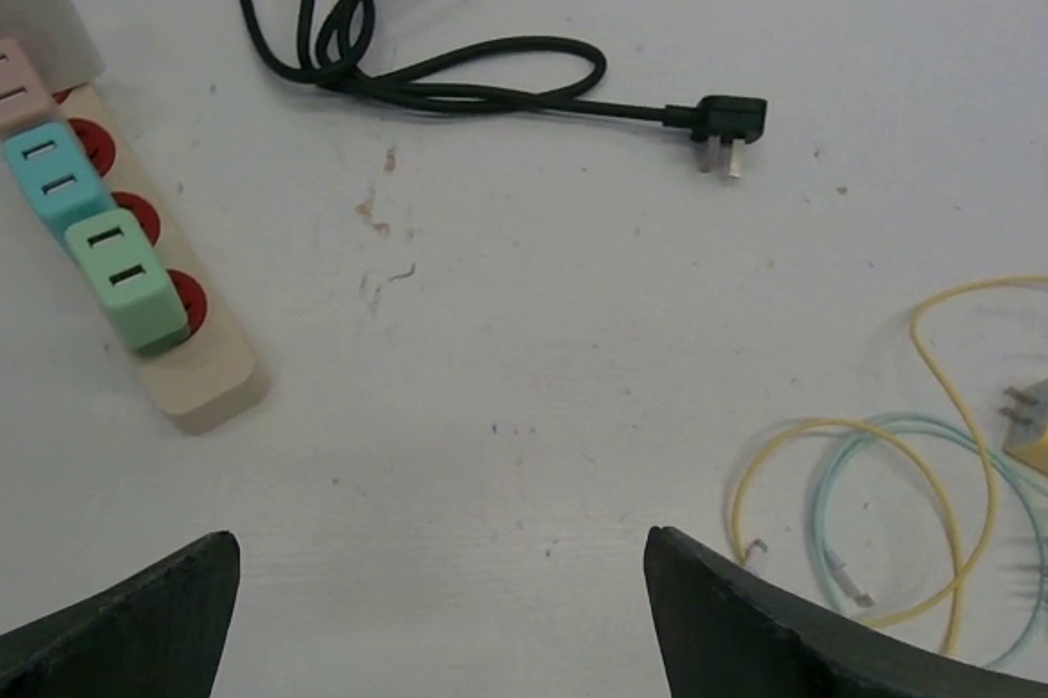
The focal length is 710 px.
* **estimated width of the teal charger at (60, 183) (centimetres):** 2.6
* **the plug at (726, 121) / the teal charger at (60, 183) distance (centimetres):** 30.9
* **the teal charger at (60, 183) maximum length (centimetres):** 4.0
